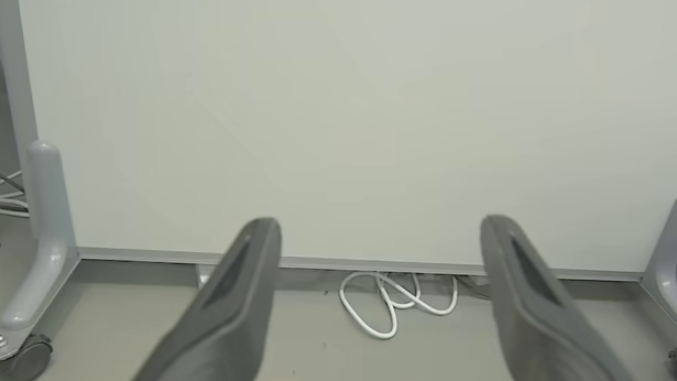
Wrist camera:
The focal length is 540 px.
From the viewpoint of this photo, point (56, 371) is 72.1 centimeters away.
distance from point (159, 127) to point (329, 344) is roughly 38.5 centimeters
In this image, the depth of point (306, 378) is roughly 73.1 centimeters.
Point (159, 127) sits 73.5 centimeters from the camera.
Point (329, 344) appears at a camera distance of 78.8 centimeters.
